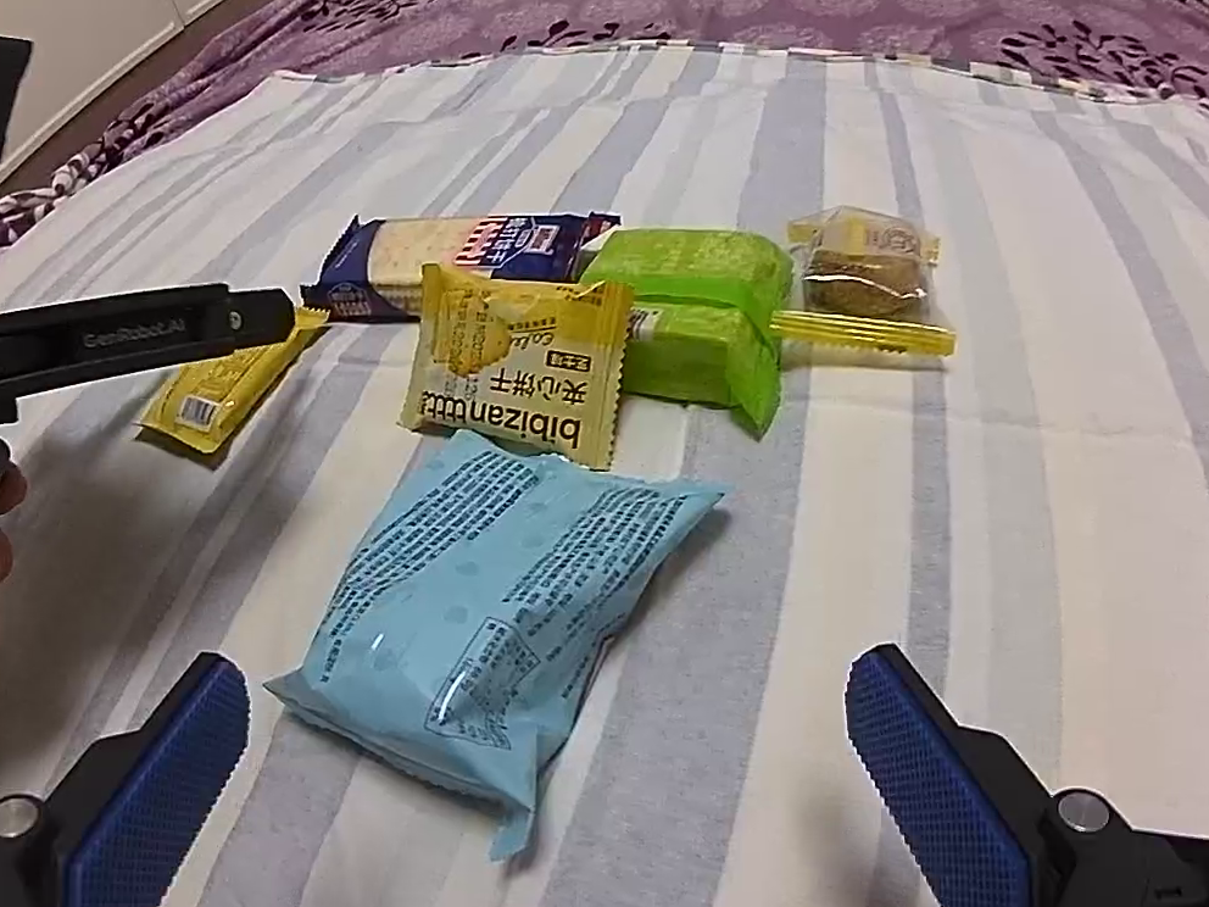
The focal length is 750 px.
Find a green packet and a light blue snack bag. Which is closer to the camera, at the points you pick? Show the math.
Green packet: pixel (708, 295), depth ~ 21.7 cm
Light blue snack bag: pixel (478, 604), depth ~ 15.3 cm
Compare the depths: 15.3 < 21.7
Closer: light blue snack bag
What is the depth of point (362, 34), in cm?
80.6
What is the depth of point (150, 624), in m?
0.21
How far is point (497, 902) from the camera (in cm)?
13.9
